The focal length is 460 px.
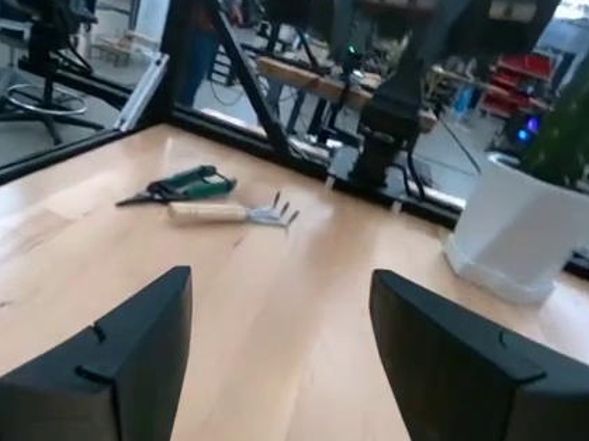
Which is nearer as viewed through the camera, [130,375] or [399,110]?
[130,375]

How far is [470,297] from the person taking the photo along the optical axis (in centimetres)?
53.7

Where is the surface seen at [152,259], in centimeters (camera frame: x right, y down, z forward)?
(-12.5, 3.4, 39.0)

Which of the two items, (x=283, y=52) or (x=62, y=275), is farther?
(x=283, y=52)

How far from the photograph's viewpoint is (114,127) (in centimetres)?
64.2

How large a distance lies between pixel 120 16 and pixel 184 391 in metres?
5.025

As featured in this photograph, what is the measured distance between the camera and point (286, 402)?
30.3 cm

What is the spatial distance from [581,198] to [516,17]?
0.880 ft

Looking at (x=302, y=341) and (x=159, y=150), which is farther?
(x=159, y=150)

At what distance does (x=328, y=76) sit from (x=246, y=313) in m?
1.744

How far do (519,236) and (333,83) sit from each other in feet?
4.911

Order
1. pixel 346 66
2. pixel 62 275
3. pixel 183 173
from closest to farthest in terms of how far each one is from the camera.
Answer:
pixel 62 275, pixel 183 173, pixel 346 66

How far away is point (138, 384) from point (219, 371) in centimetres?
25.2

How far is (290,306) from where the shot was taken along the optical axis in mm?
400

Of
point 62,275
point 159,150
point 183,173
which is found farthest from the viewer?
point 159,150

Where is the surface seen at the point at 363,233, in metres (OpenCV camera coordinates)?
(0.085, 0.017, 0.596)

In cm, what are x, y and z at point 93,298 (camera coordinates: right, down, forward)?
(-14.8, 5.8, 32.2)

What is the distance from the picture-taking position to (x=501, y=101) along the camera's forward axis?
5120 mm

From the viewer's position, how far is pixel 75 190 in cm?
45.1

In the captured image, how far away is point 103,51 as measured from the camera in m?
4.338

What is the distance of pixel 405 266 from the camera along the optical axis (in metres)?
0.552

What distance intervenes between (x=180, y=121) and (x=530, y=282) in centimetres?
54.7

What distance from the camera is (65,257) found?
1.150ft
